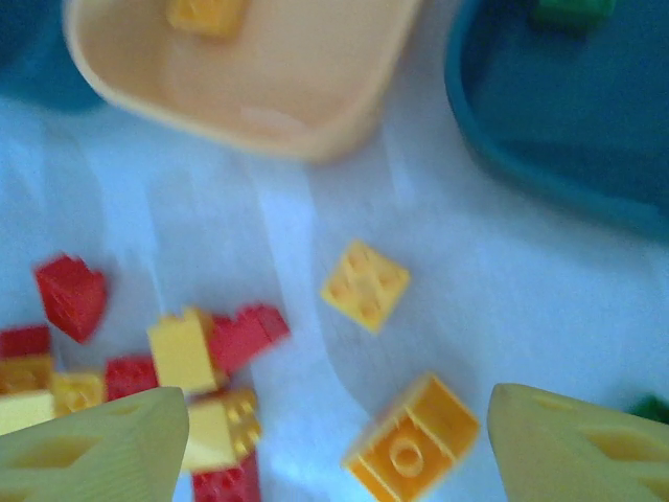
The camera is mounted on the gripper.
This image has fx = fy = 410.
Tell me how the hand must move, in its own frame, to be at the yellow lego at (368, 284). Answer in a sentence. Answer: In the end effector's own frame, reaching the yellow lego at (368, 284) takes a move of 0.6 inches right, 0.9 inches down and 3.7 inches forward.
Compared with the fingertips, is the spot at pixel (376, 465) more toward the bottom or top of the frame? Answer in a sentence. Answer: The spot at pixel (376, 465) is nearer the bottom of the frame than the fingertips.
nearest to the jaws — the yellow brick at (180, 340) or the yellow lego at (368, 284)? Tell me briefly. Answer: The yellow lego.
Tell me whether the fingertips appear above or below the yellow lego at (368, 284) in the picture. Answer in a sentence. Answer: The fingertips appear below the yellow lego at (368, 284) in the picture.
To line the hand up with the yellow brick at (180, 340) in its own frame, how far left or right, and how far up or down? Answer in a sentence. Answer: The gripper should go 3.2 inches left and 2.5 inches down.
